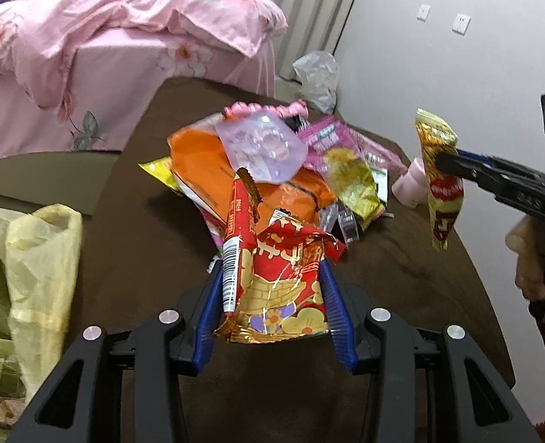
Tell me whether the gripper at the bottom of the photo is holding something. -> Yes, it is holding a crumpled wrapper between its fingers.
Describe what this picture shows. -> A gripper with blue-edged fingers holds a crumpled red and gold wrapper over a dark brown table with a pile of colorful wrappers, while another robot arm holds a yellow and red wrapper on the right.
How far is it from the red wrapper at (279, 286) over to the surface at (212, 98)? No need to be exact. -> Roughly 36 centimetres in a straight line.
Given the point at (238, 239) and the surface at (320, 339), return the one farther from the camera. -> The surface at (320, 339) is the farther one.
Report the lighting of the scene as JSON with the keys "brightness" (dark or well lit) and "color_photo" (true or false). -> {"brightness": "well lit", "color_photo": true}
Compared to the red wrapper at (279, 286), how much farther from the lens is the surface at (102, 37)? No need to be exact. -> Roughly 23 centimetres.
